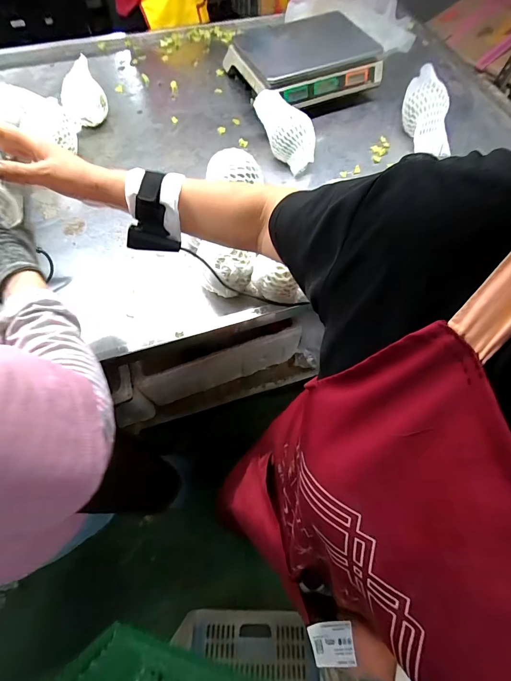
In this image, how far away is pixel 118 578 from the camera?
1.08 metres

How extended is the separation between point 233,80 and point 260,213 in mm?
790

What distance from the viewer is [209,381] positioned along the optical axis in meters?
1.09

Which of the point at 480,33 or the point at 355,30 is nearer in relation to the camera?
the point at 355,30

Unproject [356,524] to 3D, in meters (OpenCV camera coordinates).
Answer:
(0.070, 0.126, 0.226)

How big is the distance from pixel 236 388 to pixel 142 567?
27.02 inches

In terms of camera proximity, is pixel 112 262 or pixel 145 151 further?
pixel 145 151

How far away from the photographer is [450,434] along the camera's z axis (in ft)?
0.60

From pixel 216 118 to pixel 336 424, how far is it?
0.90 meters

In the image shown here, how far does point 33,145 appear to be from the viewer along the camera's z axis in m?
0.37

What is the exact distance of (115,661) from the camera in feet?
1.65

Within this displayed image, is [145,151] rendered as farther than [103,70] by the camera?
No

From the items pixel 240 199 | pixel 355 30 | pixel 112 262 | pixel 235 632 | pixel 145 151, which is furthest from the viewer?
pixel 235 632

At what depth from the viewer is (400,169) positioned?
22.2 cm

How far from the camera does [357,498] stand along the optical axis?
22.5 cm

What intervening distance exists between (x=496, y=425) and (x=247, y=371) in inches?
37.90

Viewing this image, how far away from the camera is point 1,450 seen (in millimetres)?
199

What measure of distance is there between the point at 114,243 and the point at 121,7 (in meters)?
0.92

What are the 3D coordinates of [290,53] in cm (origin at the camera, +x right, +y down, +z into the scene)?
(9.2, -74.8, 85.6)

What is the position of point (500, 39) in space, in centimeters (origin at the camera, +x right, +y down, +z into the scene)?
(83.8, -103.1, 112.4)

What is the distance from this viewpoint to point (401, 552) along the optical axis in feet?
0.68

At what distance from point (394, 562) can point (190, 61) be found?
1.26 metres

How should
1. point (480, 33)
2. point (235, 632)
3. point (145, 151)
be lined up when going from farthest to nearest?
point (480, 33) → point (235, 632) → point (145, 151)
